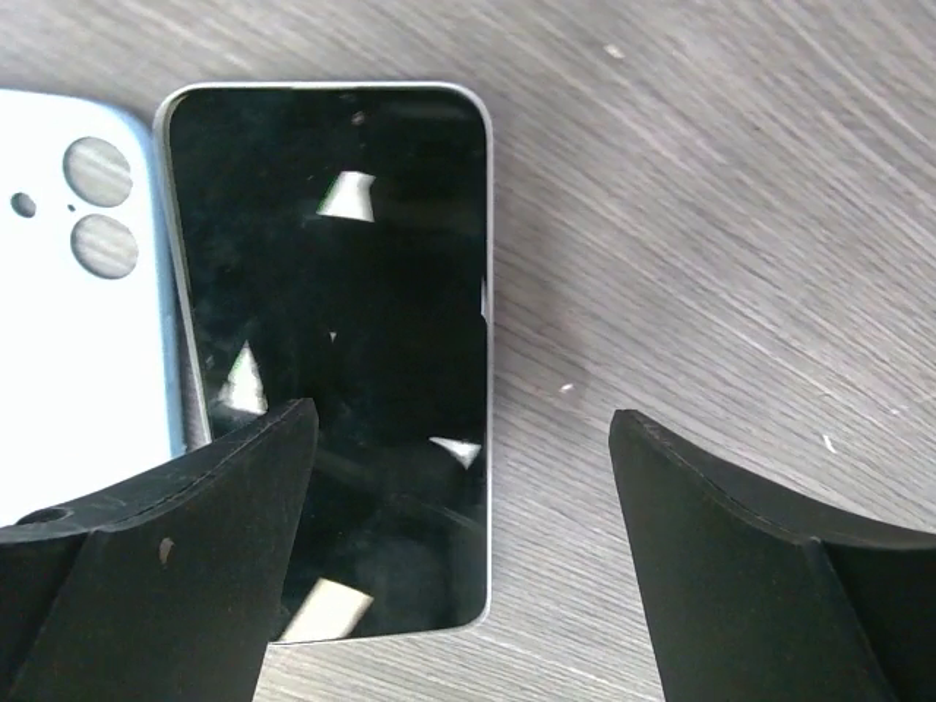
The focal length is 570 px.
Are the gripper and the dark phone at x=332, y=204 aligned to within 2 cm?
Options: Yes | No

No

how far forward must the claw go to be level with the dark phone
Options: 3.5 cm | 1.9 cm

3.5 cm

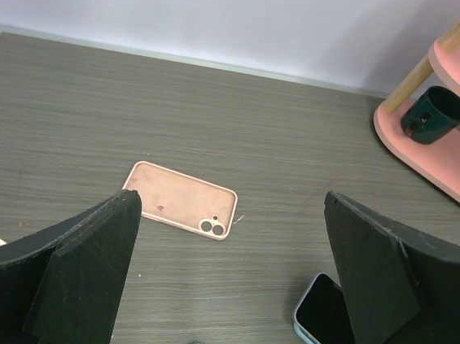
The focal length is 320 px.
how far forward must the claw go to be level with the pink phone case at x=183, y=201
Options: 17.6 cm | 35.0 cm

17.6 cm

